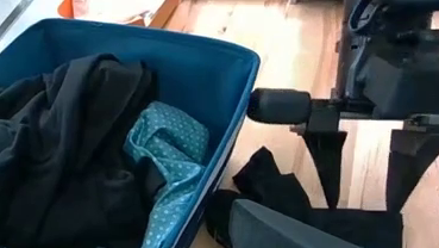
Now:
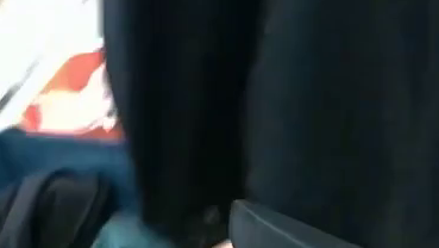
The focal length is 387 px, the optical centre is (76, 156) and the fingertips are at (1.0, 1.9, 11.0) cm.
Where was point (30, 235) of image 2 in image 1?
[80, 109]
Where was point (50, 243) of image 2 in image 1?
[97, 120]
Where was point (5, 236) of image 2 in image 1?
[56, 110]
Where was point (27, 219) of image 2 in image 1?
[77, 98]
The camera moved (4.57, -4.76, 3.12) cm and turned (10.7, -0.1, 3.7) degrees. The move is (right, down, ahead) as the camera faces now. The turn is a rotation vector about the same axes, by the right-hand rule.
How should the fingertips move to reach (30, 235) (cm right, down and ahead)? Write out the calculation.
In image 1: (80, 109)
Lens distortion: small
Corrected for the turn = (80, 109) rotated by (-10.7, 0.1, -3.7) degrees = (80, 181)
Parallax in y = 181 - 235 = -54 px
Pixels from centre = 181 - 156 = 25 px
Depth = (focal length × move down - pixels from centre × move ahead) / parallax = (387 × (-4.76) - 25 × 3.12) / (-54) = (-1842.12 - 78) / (-54) = -1920.12 / (-54) = 35.6 cm
Right of the camera = (x - centre x) × depth / focal length = (30 - 76) × 35.6 / 387 = -4.2 cm
Down from the camera = (y - centre y) × depth / focal length = (235 - 156) × 35.6 / 387 = 7.3 cm
Offset = (right, down, depth) - fingertips = (-4.2, 7.3, 35.6) - (1.0, 1.9, 11.0) = (-5.2, 5.4, 24.6) cm
If I closed now, would that point be between the fingertips? no
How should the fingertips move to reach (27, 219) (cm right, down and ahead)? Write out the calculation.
In image 1: (77, 98)
Lens distortion: small
Corrected for the turn = (77, 98) rotated by (-10.7, 0.1, -3.7) degrees = (76, 171)
Parallax in x = 76 - 27 = 49 px
Pixels from centre = 76 - 76 = 0 px
Depth = (focal length × move right - pixels from centre × move ahead) / parallax = (387 × 4.57 - 0 × 3.12) / 49 = (1768.59 - 0) / 49 = 1768.59 / 49 = 36.1 cm
Right of the camera = (x - centre x) × depth / focal length = (27 - 76) × 36.1 / 387 = -4.6 cm
Down from the camera = (y - centre y) × depth / focal length = (219 - 156) × 36.1 / 387 = 5.9 cm
Offset = (right, down, depth) - fingertips = (-4.6, 5.9, 36.1) - (1.0, 1.9, 11.0) = (-5.6, 4.0, 25.1) cm
If I closed now, would that point be between the fingertips? no
